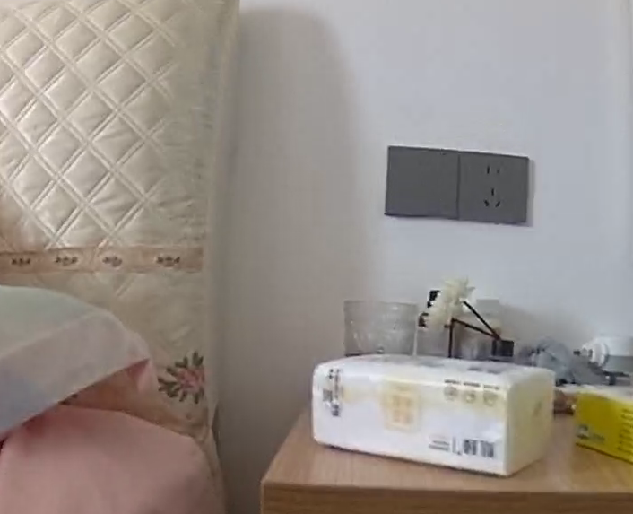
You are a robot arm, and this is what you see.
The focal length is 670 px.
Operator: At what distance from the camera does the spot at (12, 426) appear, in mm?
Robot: Roughly 410 millimeters from the viewpoint.
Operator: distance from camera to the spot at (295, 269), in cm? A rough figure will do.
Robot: That's 79 centimeters.
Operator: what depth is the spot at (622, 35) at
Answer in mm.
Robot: Around 784 millimeters.
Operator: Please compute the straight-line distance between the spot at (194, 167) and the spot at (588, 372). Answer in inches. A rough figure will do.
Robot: It comes to 19 inches.
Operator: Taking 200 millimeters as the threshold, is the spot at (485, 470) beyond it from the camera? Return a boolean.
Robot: True
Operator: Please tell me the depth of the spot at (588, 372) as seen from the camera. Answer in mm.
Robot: About 706 millimeters.
